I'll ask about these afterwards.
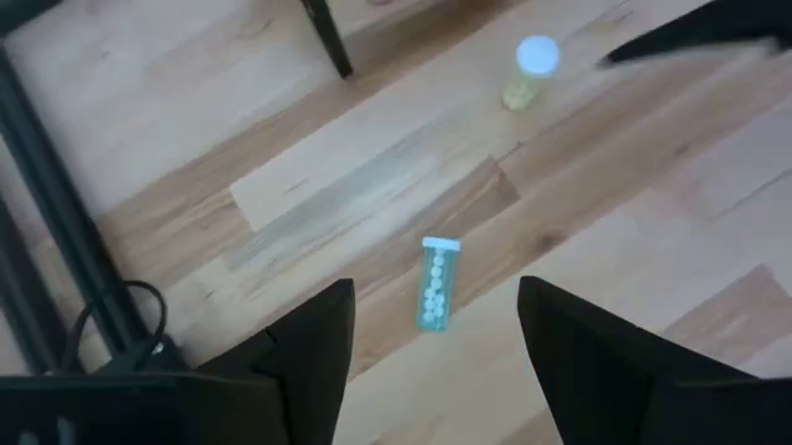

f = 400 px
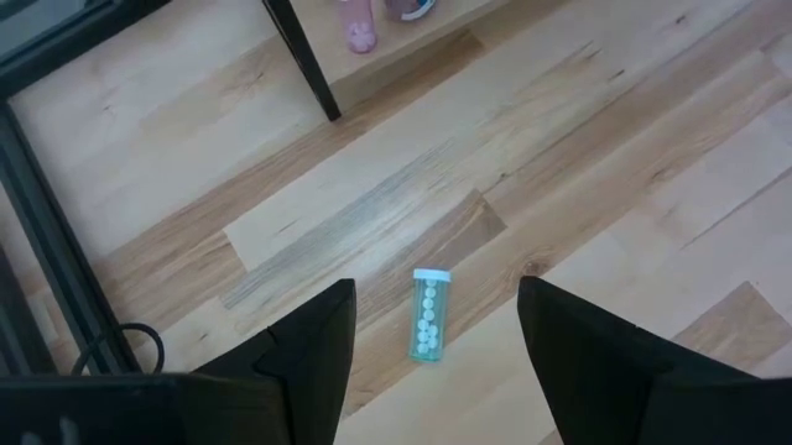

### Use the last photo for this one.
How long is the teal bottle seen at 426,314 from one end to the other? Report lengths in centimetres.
6.6 centimetres end to end.

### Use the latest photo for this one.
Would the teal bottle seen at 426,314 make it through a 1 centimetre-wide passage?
no

